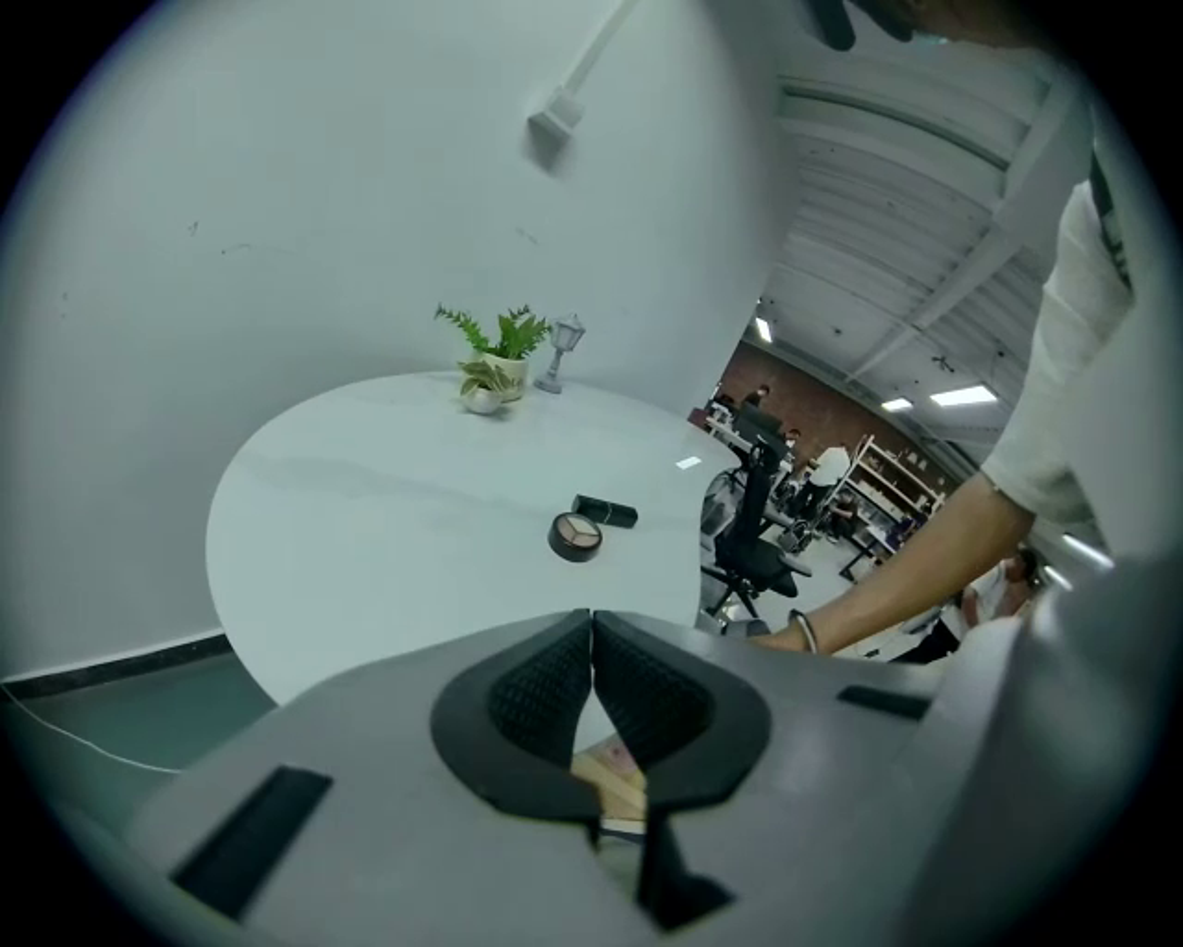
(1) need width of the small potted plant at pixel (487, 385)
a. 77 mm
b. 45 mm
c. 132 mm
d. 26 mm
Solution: a
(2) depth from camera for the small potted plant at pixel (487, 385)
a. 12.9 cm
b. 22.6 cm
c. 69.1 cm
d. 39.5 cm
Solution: d
